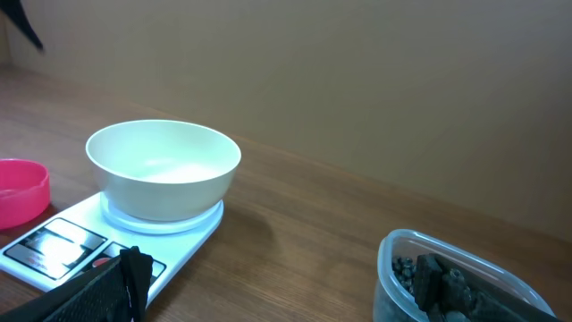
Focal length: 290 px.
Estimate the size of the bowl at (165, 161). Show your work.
Real size ≈ 13.4 cm
Edges: (94, 170), (235, 170)
Size in pixels = 235 - 94 = 141 px
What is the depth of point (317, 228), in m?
0.43
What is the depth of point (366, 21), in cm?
51.8
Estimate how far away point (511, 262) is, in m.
0.45
